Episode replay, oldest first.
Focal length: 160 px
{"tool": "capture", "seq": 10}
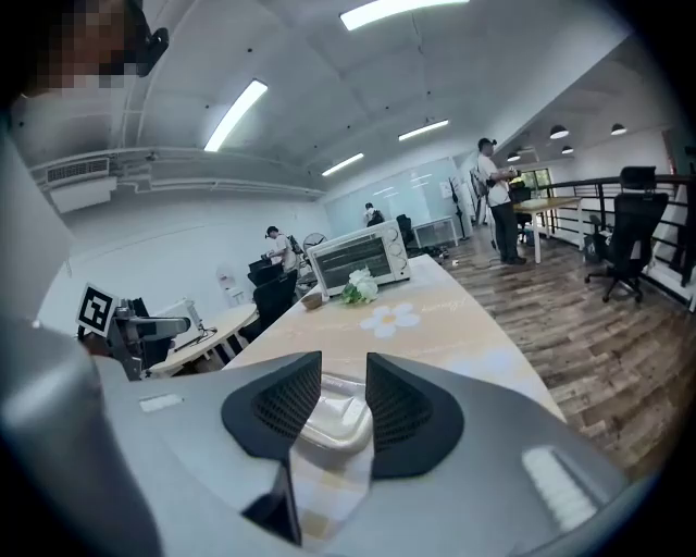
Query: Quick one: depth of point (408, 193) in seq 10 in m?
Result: 4.26
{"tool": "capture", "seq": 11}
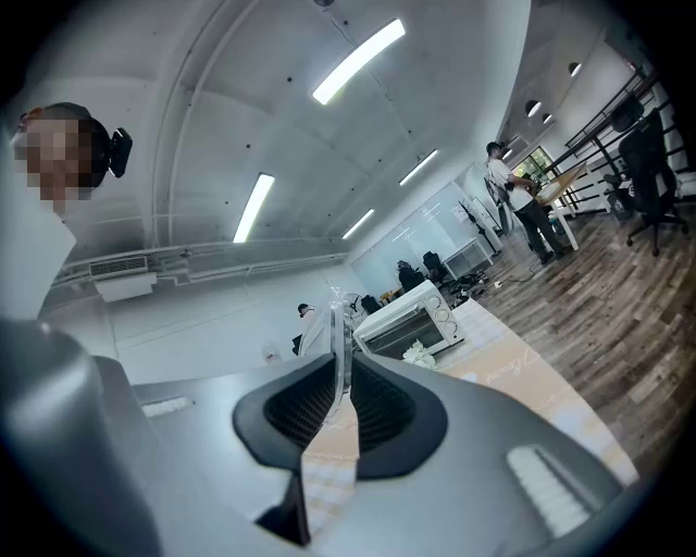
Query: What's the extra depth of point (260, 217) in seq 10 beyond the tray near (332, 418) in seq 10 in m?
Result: 3.40
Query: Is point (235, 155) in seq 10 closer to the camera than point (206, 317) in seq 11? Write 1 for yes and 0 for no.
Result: 1
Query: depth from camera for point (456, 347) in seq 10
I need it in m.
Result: 0.27
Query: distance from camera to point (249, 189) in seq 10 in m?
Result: 3.08
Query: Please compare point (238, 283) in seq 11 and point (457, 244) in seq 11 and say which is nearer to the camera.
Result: point (238, 283) in seq 11
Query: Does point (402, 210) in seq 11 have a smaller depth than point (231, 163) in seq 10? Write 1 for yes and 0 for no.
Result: 0
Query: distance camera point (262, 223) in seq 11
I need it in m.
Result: 3.47
